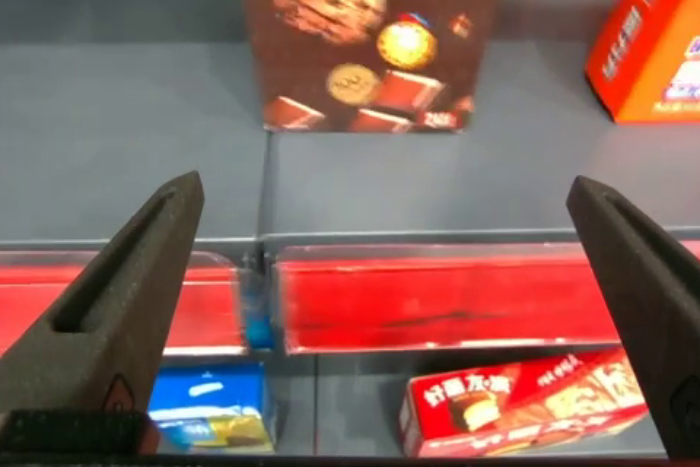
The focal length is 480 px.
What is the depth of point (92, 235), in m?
0.189
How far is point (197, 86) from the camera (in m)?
0.244
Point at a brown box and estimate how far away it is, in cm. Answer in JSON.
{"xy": [372, 9], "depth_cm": 17.8}
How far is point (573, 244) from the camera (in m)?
0.189
